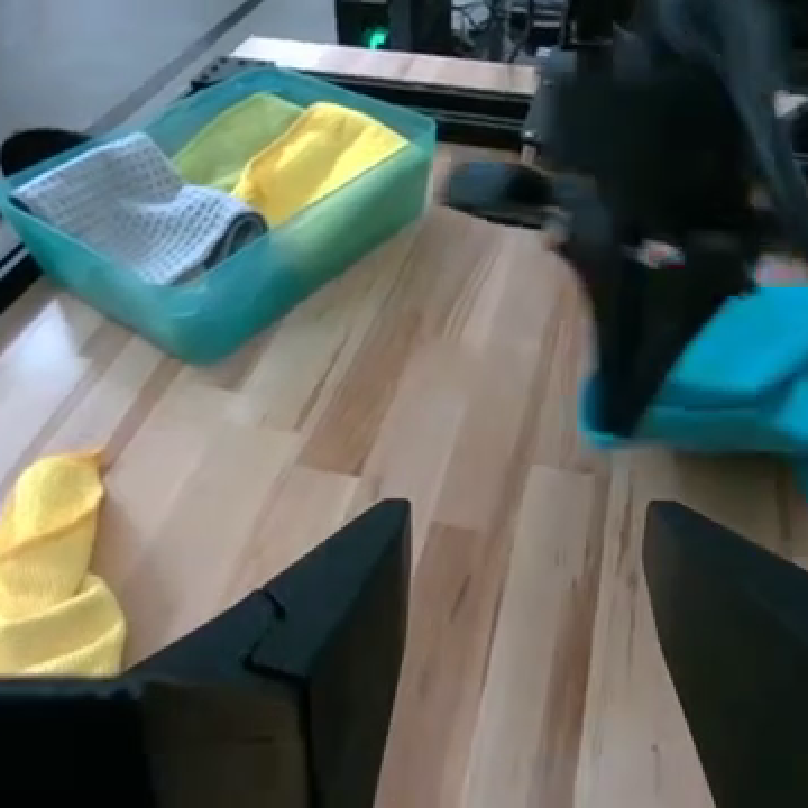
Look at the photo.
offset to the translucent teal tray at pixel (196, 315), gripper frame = left: 174 mm / down: 37 mm / forward: 321 mm
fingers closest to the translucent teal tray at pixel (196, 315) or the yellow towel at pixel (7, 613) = the yellow towel
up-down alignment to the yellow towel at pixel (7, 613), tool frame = down: 137 mm
